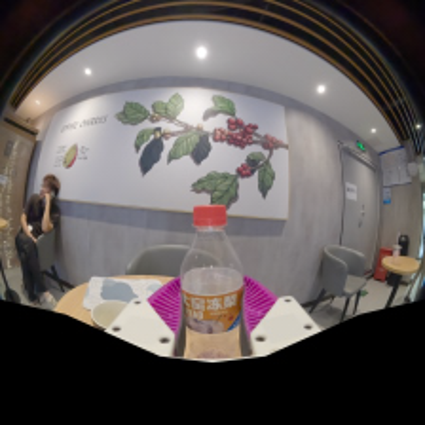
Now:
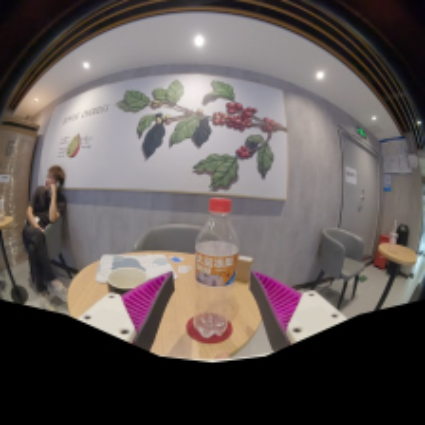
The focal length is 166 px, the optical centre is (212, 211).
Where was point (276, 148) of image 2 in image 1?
[277, 166]
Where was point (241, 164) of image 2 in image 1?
[242, 182]
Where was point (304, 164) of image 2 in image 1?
[305, 181]
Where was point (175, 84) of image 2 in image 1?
[175, 97]
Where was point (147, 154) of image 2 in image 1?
[144, 170]
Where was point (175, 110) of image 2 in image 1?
[175, 125]
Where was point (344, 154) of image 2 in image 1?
[344, 170]
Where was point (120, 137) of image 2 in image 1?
[117, 150]
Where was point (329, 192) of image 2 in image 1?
[330, 210]
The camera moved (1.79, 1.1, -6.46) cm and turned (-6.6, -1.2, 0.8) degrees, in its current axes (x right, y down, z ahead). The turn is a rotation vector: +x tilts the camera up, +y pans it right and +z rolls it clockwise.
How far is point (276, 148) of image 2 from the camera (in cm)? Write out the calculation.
Match in image 1: (277, 166)
Lens distortion: too large to triangulate
Estimated depth ≈ 138.1 cm
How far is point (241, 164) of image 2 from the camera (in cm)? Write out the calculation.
Match in image 1: (242, 182)
Lens distortion: small
With the camera's turn undone = (242, 182) rotated by (6.6, 1.2, -0.8) degrees = (246, 161)
Shift in x = 246 − 241 = 5 px, too small to triangulate
Estimated depth ≈ 136.8 cm
